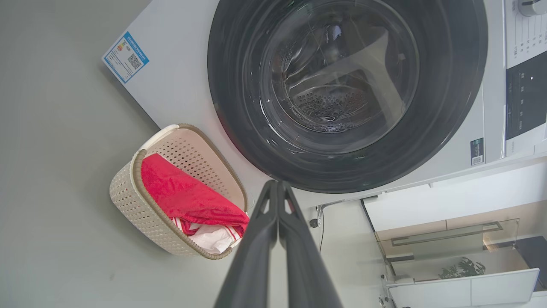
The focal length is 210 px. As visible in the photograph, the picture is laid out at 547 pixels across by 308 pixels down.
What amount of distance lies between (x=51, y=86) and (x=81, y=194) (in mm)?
212

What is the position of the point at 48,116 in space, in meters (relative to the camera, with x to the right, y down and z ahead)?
(-0.400, -0.058, 0.358)

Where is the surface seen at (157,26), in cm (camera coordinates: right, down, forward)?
(-20.9, -22.2, 37.4)

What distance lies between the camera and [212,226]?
451 millimetres

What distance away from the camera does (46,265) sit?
296mm

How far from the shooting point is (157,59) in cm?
41.0

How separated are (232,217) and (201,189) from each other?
3.43 inches

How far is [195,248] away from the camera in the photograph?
1.198ft

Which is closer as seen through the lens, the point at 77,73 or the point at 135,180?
the point at 135,180

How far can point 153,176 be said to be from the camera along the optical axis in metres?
0.410

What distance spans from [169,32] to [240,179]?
0.358 metres

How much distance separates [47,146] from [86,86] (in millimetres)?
158

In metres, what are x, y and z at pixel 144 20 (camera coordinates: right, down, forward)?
(-0.232, -0.232, 0.371)

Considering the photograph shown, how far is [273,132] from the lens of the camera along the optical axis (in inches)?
17.77

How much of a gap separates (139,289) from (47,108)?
1.239 ft

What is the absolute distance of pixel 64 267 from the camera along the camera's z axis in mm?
314

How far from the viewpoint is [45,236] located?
30.7 cm

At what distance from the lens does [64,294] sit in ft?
0.990

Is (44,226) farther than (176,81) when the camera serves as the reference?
No

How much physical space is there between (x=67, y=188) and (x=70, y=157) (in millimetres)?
59

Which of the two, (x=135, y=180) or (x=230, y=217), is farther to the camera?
(x=230, y=217)
